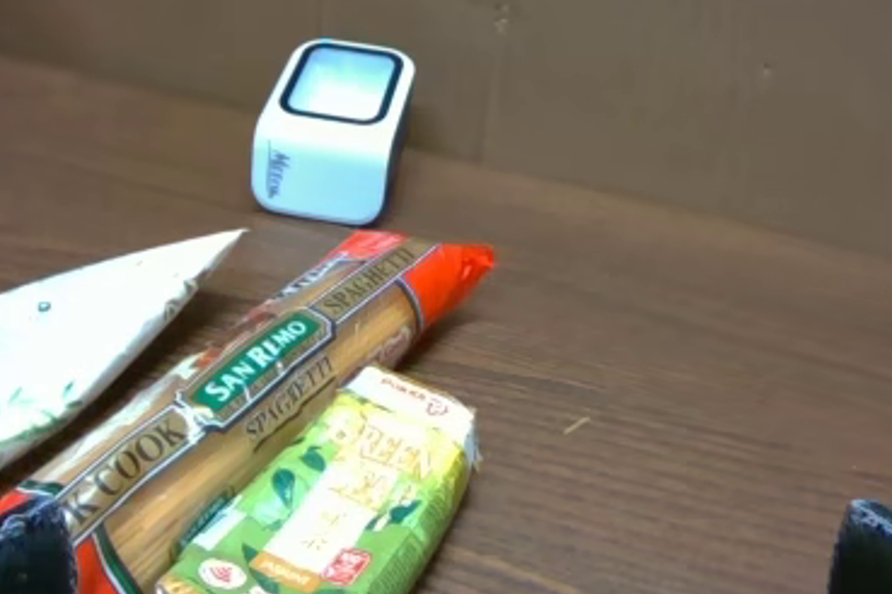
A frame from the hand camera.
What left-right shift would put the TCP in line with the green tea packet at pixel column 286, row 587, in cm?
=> left 5.1 cm
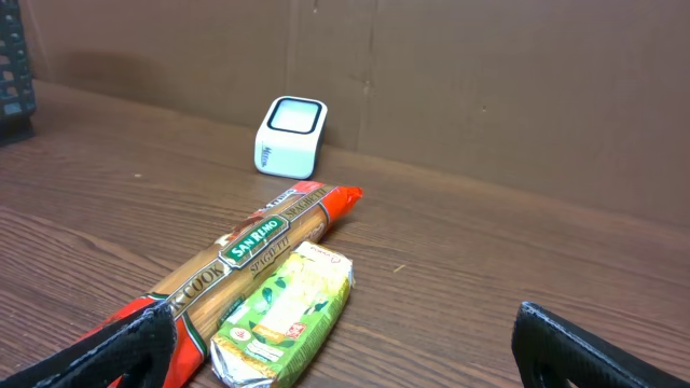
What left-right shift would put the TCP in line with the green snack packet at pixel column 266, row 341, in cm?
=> left 5.3 cm
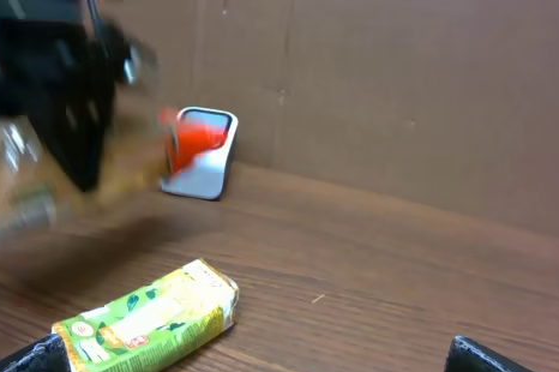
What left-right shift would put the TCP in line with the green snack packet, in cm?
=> left 8.7 cm
